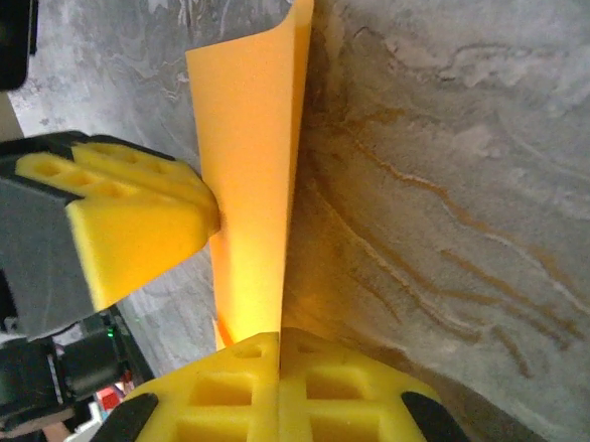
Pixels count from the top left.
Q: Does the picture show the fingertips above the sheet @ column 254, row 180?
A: no
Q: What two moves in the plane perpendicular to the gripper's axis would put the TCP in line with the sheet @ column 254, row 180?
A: 0.7 centimetres left and 2.9 centimetres up
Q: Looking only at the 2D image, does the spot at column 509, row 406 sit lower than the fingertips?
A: yes
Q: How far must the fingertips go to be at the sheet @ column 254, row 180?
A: 4.6 centimetres
